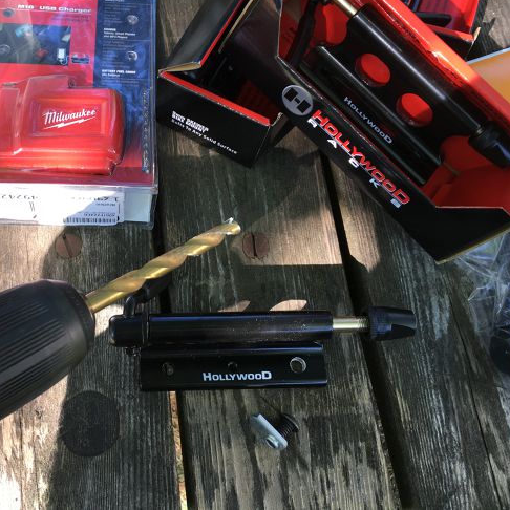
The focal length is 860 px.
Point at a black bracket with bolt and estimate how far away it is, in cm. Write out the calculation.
Position in the image: (238, 343)
Edge pixels: (114, 345), (412, 333)
Size in pixels = sqrt((412 - 114)**2 + (345 - 333)**2) = 298 px
True size ~ 16.1 cm
Distance = focal length * true size / size in pixels = 860 * 16.1 / 298 = 46.5 cm
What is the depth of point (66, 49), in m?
0.558
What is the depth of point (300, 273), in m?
0.517
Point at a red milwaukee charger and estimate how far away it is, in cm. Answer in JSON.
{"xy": [57, 127], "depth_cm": 50.5}
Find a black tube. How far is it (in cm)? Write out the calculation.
Position in the image: (219, 327)
Edge pixels: (108, 332), (331, 325)
Size in pixels = sqrt((331 - 108)**2 + (332 - 325)**2) = 223 px
True size ~ 11.6 cm
Distance = focal length * true size / size in pixels = 860 * 11.6 / 223 = 44.7 cm
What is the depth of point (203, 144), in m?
0.550
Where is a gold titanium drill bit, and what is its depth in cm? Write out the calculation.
Position in the image: (160, 266)
Edge pixels: (87, 304), (238, 224)
Size in pixels = sqrt((238 - 87)**2 + (304 - 224)**2) = 171 px
True size ~ 8.9 cm
Distance = focal length * true size / size in pixels = 860 * 8.9 / 171 = 44.8 cm
